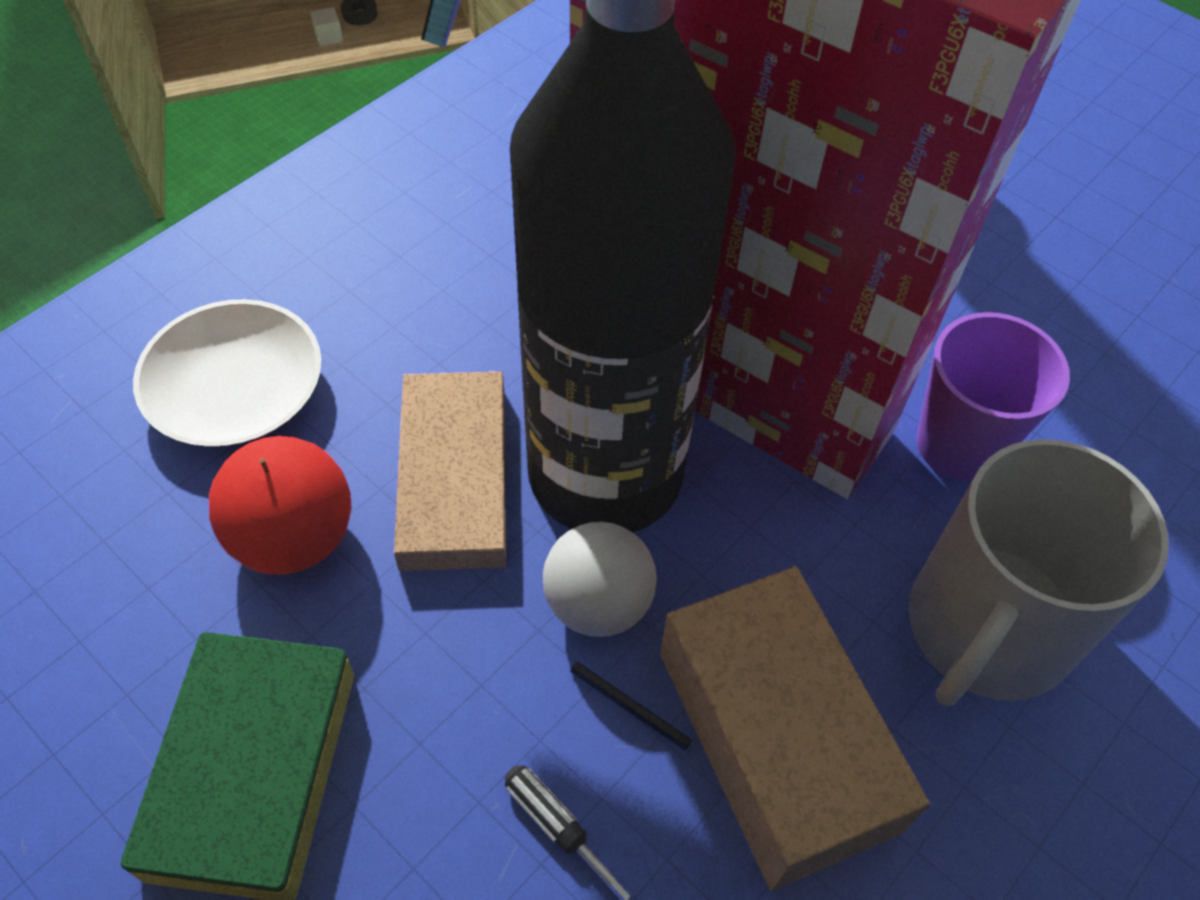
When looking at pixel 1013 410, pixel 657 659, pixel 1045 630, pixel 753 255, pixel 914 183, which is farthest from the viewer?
pixel 1013 410

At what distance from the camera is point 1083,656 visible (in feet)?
1.732

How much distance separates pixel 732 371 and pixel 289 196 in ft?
1.095

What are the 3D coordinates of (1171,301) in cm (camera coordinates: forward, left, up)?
(70.8, -36.2, 9.4)

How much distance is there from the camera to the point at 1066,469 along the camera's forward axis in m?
0.531

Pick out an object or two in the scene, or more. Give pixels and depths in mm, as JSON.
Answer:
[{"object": "cup", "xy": [992, 379], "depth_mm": 627}, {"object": "bowl", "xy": [227, 372], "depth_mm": 654}]

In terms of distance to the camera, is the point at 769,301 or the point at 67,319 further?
the point at 67,319

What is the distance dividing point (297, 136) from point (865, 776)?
1807 mm

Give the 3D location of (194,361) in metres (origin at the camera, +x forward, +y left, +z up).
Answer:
(0.657, 0.238, 0.052)

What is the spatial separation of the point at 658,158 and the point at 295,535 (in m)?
0.266

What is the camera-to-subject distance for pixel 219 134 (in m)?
2.010

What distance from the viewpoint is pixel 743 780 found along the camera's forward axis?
490 mm

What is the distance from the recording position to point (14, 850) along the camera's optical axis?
508 mm

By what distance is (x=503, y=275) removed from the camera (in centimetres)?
70.6

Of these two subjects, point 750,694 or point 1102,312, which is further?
point 1102,312

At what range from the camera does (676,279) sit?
443mm

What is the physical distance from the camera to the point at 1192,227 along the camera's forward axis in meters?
0.745

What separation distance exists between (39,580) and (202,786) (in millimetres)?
165
